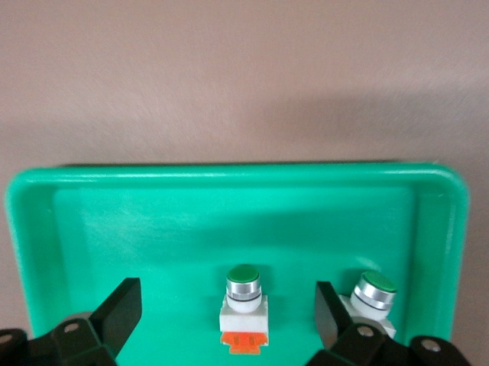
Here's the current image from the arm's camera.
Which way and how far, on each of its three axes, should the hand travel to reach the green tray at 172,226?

left 52 millimetres, up 21 millimetres and forward 84 millimetres

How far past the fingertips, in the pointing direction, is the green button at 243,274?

70 millimetres

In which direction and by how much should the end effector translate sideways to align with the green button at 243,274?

right 7 millimetres

